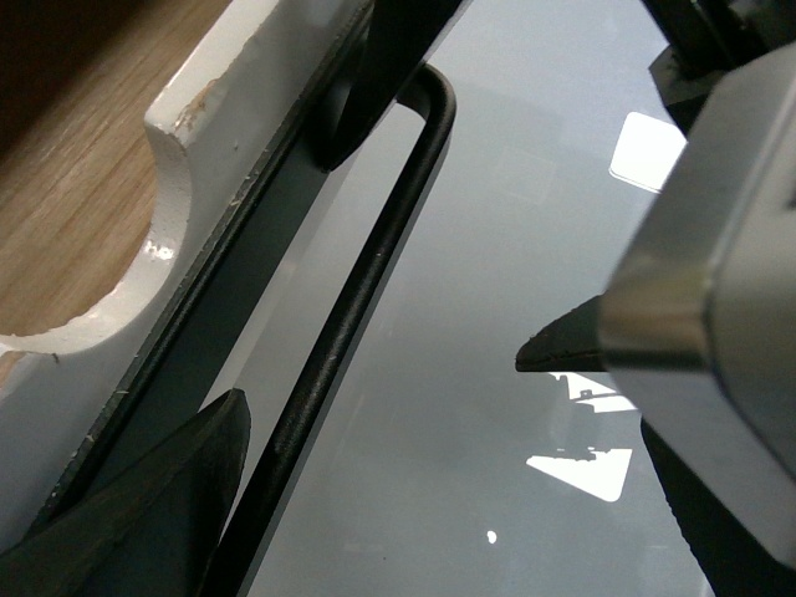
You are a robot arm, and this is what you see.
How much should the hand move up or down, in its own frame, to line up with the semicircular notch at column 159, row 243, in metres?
0.033 metres up
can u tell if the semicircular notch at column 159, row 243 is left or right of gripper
left
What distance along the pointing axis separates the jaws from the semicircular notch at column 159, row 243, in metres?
about 0.008 metres
